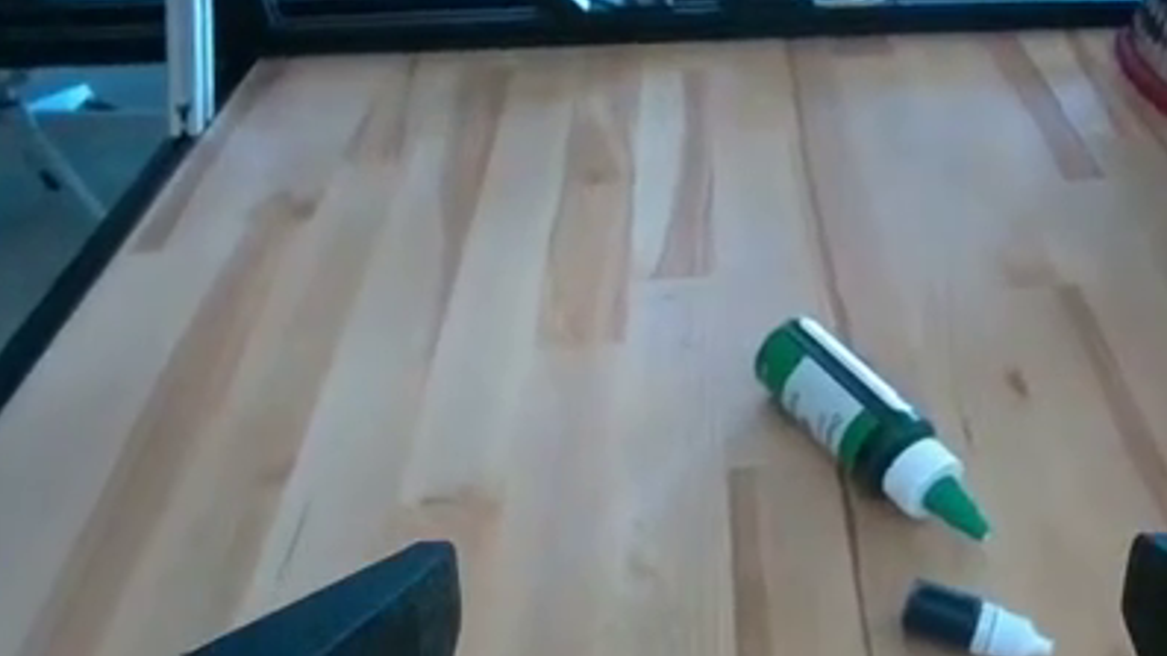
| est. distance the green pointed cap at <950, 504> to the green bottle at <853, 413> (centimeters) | 4.9 |
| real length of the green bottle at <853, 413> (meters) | 0.116 |
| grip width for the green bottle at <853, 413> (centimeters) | 3.5 |
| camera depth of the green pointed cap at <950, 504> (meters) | 0.340 |
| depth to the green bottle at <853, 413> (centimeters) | 35.9 |
